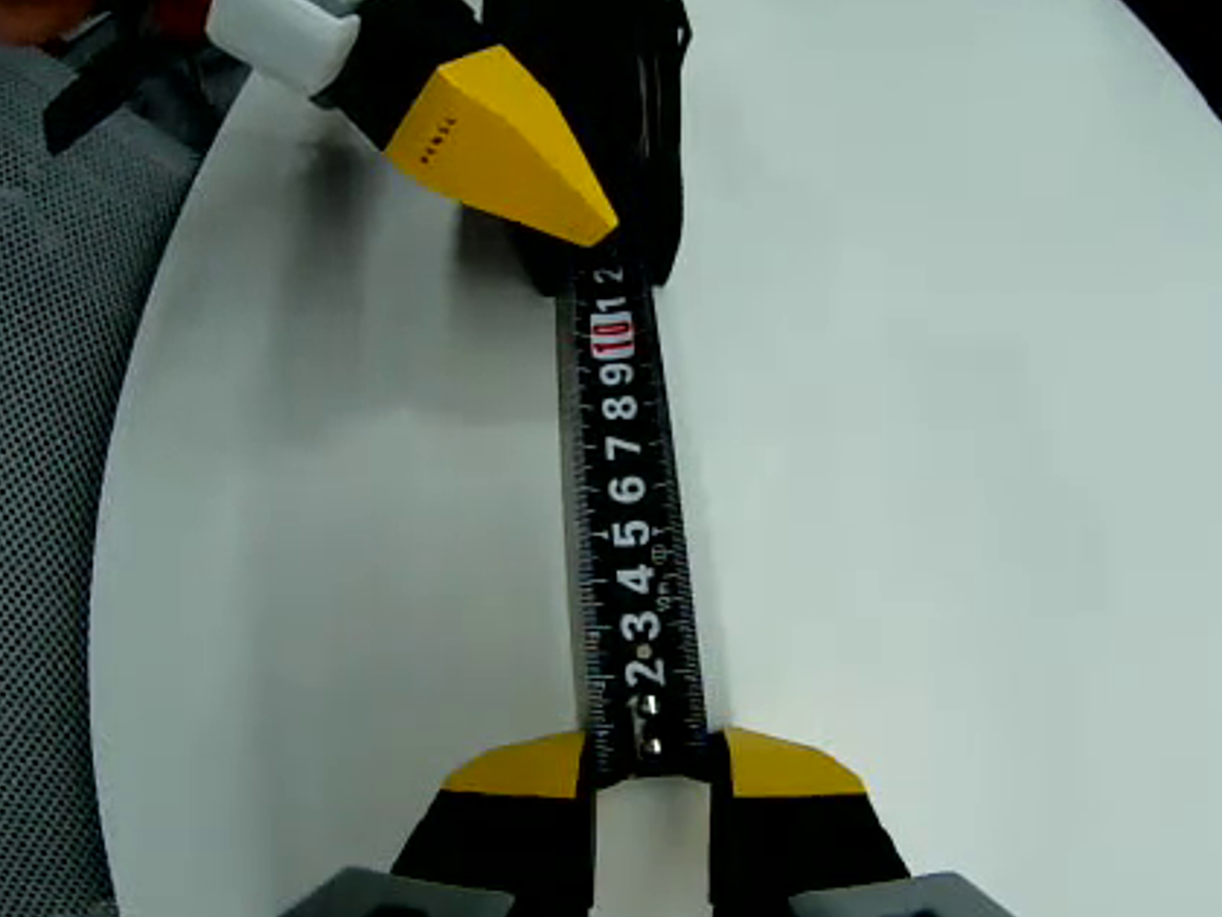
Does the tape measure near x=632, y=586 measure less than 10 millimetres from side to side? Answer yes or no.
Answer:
No.
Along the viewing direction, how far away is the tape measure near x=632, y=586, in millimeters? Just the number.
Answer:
117
